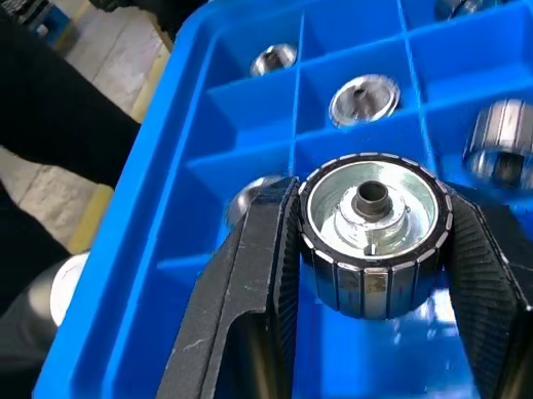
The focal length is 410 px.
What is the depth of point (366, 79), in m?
0.19
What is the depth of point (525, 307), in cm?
5.8
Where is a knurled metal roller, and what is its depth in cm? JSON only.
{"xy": [515, 145], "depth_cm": 14.0}
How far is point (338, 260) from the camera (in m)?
0.08
